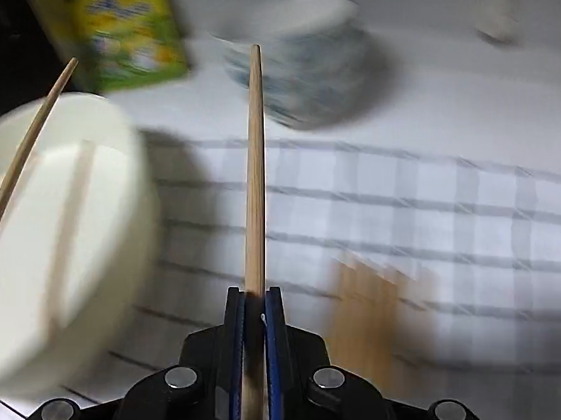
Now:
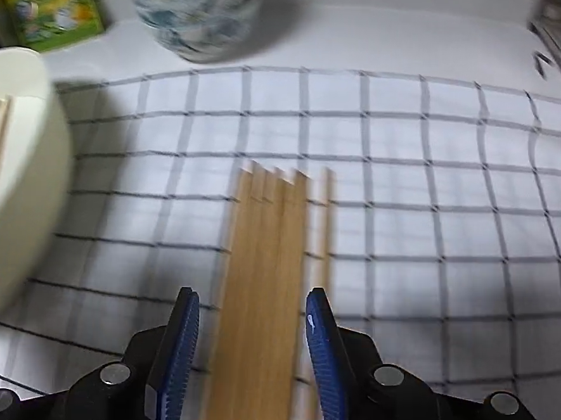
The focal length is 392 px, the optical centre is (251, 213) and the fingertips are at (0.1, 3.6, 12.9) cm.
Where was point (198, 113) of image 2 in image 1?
[291, 191]
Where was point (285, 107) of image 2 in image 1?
[382, 193]
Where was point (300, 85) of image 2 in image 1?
[398, 171]
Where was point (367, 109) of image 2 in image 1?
[462, 201]
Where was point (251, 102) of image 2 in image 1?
[348, 185]
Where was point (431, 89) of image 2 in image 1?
[526, 182]
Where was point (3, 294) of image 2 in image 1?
[80, 363]
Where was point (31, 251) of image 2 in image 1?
[113, 321]
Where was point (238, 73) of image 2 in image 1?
[335, 151]
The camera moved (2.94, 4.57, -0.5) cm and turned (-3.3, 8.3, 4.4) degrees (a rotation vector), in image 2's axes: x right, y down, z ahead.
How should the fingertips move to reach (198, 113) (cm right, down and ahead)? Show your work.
In image 1: (291, 191)
Lens distortion: small
With the camera's turn undone = (291, 191) rotated by (3.3, -8.3, -4.4) degrees = (231, 168)
Shift in y = 168 - 113 = 55 px
Pixels from centre = 168 - 213 = -45 px
Depth = (focal length * move down - pixels from centre * move ahead) / shift = (392 * 4.57 - (-45) * (-0.5)) / 55 = (1791.44 - 22.5) / 55 = 1768.94 / 55 = 32.2 cm
Right of the camera: about -4.6 cm
Down from the camera: about -8.5 cm
From the fingertips = (right, down, depth) - fingertips = (-4.6, -8.5, 32.2) - (0.1, 3.6, 12.9) = (-4.7, -12.1, 19.3) cm
Would closing now pinch that exact spot? no
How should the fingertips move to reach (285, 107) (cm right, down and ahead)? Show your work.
In image 1: (382, 193)
Lens distortion: small
With the camera's turn undone = (382, 193) rotated by (3.3, -8.3, -4.4) degrees = (319, 164)
Shift in y = 164 - 107 = 57 px
Pixels from centre = 164 - 213 = -49 px
Depth = (focal length * move down - pixels from centre * move ahead) / shift = (392 * 4.57 - (-49) * (-0.5)) / 57 = (1791.44 - 24.5) / 57 = 1766.94 / 57 = 31.0 cm
Right of the camera: about 2.8 cm
Down from the camera: about -8.6 cm
From the fingertips = (right, down, depth) - fingertips = (2.8, -8.6, 31.0) - (0.1, 3.6, 12.9) = (2.7, -12.2, 18.1) cm
Would closing now pinch that exact spot? no
